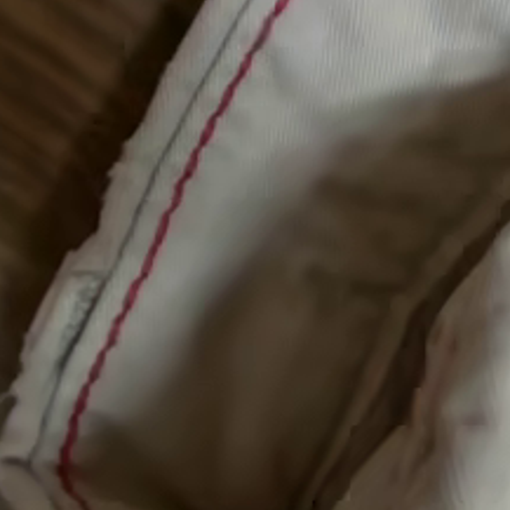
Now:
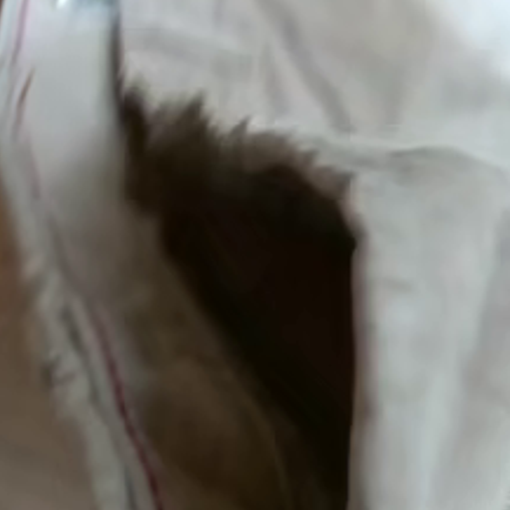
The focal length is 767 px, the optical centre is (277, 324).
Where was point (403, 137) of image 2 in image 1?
out of view
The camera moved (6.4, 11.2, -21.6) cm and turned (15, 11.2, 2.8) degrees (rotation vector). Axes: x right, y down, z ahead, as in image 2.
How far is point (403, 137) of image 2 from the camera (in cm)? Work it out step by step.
Match in image 1: out of view, so can't triangulate
Depth by eye ≈ 34.3 cm
